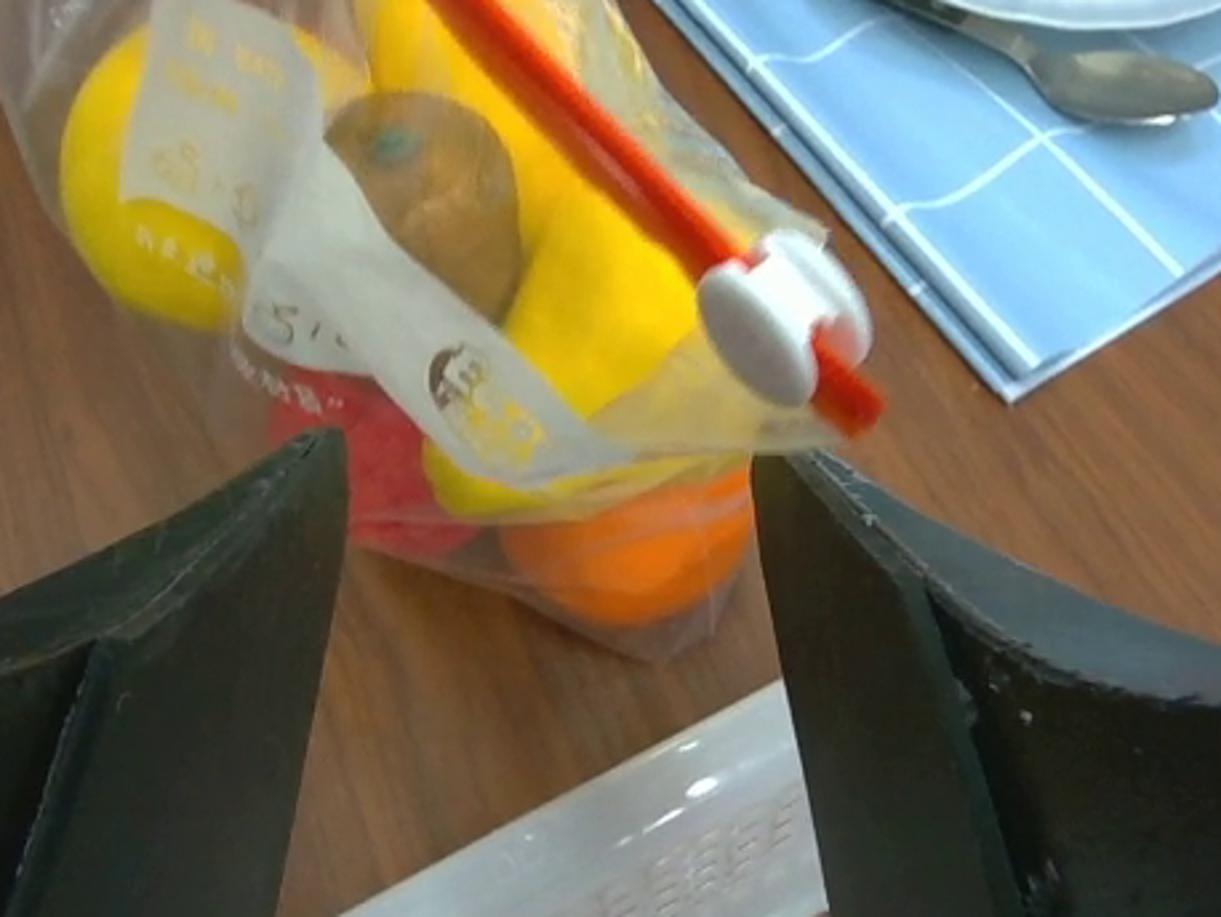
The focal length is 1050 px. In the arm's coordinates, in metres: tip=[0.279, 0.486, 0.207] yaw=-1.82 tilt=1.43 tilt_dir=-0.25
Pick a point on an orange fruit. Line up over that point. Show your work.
Orange fruit: at (627, 566)
Going straight down, the gripper lands at: (546, 462)
Gap right in the picture ≈ 0.020 m
Gap up in the picture ≈ 0.019 m, after correcting for the viewing angle (in raw pixels, the point is below the landing spot)
Picture right, in the arm's axes = (cos(yaw), sin(yaw)) = (cos(-1.82), sin(-1.82)) = (-0.247, -0.969)
Picture up, in the arm's axes = (-sin(yaw), cos(yaw)) = (0.969, -0.247)
Move = gap right * picture right + gap up * picture up = 0.020 * (-0.247, -0.969) + 0.019 * (0.969, -0.247) = (0.013, -0.024) m
Target = tip + move = (0.279, 0.486) + (0.013, -0.024) = (0.292, 0.462) m
Distance to move = sqrt(0.013^2 + (-0.024)^2) = 0.027 m
Lined up already (within 0.02 m)? 0.027 >= 0.02, so no
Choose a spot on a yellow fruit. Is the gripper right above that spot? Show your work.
Yellow fruit: at (166, 265)
Going straight down, the gripper lands at: (546, 462)
Gap right in the picture ≈ -0.083 m
Gap up in the picture ≈ 0.067 m
Picture right, in the arm's axes = (cos(yaw), sin(yaw)) = (cos(-1.82), sin(-1.82)) = (-0.247, -0.969)
Picture up, in the arm's axes = (-sin(yaw), cos(yaw)) = (0.969, -0.247)
Move = gap right * picture right + gap up * picture up = -0.083 * (-0.247, -0.969) + 0.067 * (0.969, -0.247) = (0.085, 0.064) m
Target = tip + move = (0.279, 0.486) + (0.085, 0.064) = (0.364, 0.550) m
Distance to move = sqrt(0.085^2 + 0.064^2) = 0.106 m
Lined up (within 0.02 m)? 0.106 >= 0.02, so no
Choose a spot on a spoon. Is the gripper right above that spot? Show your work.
Spoon: at (1107, 86)
Going straight down, the gripper lands at: (546, 462)
Gap right in the picture ≈ 0.215 m
Gap up in the picture ≈ 0.226 m
Picture right, in the arm's axes = (cos(yaw), sin(yaw)) = (cos(-1.82), sin(-1.82)) = (-0.247, -0.969)
Picture up, in the arm's axes = (-sin(yaw), cos(yaw)) = (0.969, -0.247)
Move = gap right * picture right + gap up * picture up = 0.215 * (-0.247, -0.969) + 0.226 * (0.969, -0.247) = (0.166, -0.264) m
Target = tip + move = (0.279, 0.486) + (0.166, -0.264) = (0.445, 0.222) m
Distance to move = sqrt(0.166^2 + (-0.264)^2) = 0.312 m
Lined up (within 0.02 m)? 0.312 >= 0.02, so no
